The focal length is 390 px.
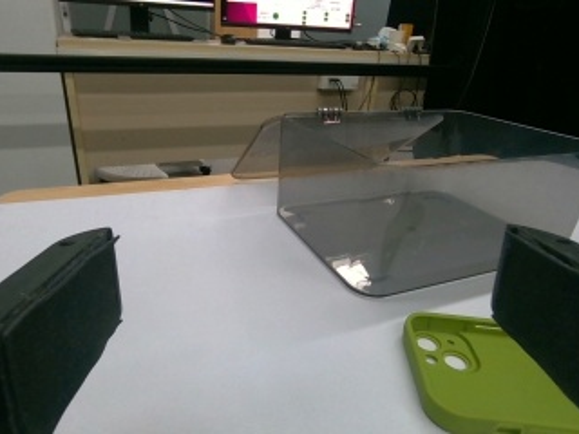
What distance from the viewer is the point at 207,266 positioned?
300 millimetres

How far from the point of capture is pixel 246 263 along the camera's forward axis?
0.310m

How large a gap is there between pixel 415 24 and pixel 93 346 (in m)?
2.183

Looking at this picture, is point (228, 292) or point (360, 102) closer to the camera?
point (228, 292)

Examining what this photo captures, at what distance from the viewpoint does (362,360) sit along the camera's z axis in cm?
22.7

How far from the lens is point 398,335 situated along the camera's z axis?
0.816 ft

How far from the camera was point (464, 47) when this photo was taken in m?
1.404

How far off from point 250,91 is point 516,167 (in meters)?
1.307

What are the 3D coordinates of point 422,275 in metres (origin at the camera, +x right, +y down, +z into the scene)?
(0.096, 0.043, 0.292)

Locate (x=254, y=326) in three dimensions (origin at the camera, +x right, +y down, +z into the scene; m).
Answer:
(-0.022, 0.068, 0.244)

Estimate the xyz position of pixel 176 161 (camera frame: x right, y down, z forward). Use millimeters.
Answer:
(-440, -213, 1498)

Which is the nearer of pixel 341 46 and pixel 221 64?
pixel 221 64

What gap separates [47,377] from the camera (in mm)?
61

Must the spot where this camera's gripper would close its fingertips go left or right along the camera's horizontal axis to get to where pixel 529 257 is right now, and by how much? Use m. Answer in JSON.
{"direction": "right", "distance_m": 0.048}

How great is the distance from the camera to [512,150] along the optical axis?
399mm

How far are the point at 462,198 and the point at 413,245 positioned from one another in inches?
1.79

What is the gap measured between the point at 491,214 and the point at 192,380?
0.233 meters

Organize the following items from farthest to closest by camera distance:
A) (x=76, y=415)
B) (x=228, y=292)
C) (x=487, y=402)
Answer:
(x=228, y=292)
(x=487, y=402)
(x=76, y=415)

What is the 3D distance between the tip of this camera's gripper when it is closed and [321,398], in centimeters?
12.2

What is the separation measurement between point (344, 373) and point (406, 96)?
172.2 cm

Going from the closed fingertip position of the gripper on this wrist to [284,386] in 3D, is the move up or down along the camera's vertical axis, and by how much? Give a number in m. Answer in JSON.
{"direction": "down", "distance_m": 0.081}

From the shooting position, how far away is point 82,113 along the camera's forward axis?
126.8 centimetres

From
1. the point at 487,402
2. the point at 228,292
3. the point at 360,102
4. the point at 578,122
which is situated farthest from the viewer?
the point at 360,102

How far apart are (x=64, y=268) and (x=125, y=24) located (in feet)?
6.817

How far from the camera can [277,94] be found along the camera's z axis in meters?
1.520

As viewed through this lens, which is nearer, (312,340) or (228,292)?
(312,340)

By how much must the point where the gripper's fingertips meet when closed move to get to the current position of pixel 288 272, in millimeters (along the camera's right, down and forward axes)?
(-4, 35, 190)
